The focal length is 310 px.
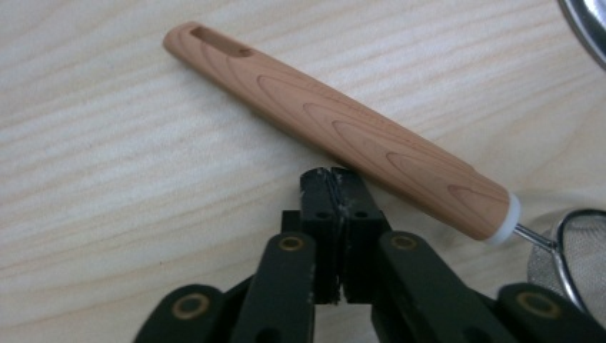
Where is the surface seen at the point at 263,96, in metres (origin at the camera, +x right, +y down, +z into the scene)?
(-0.014, -0.026, 0.107)

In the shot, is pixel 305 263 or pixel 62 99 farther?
pixel 62 99

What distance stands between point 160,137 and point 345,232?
0.273ft

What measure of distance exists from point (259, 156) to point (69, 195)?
7.4cm

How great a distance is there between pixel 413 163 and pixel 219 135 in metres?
0.072

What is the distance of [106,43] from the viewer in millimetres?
121

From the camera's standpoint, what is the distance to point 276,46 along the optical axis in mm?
123

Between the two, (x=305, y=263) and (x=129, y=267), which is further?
(x=129, y=267)

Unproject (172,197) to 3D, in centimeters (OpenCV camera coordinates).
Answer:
(-5.0, 1.0, 11.9)

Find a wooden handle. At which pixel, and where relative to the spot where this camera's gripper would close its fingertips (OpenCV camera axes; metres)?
[336,129], offset (0.002, -0.022, -0.009)

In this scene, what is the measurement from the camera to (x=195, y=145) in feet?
0.394

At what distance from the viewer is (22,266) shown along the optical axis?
116 mm

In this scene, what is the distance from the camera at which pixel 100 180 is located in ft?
0.388

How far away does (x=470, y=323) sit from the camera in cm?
4.9

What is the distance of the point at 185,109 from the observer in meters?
0.121

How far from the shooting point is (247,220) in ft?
0.390

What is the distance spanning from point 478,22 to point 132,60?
139mm
